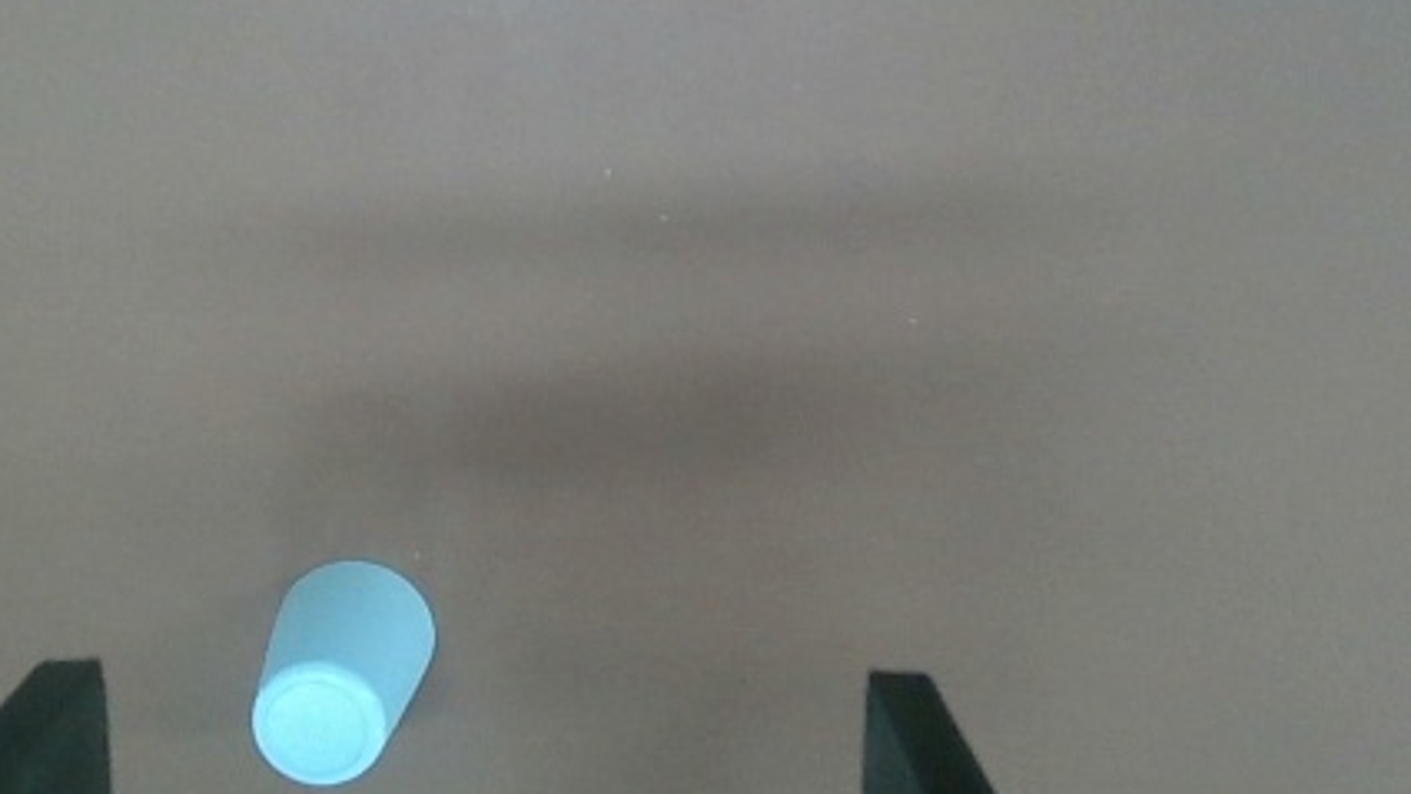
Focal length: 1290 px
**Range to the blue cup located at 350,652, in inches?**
21.5 inches

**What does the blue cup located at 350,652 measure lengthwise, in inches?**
4.0 inches

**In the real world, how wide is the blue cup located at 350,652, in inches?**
2.6 inches

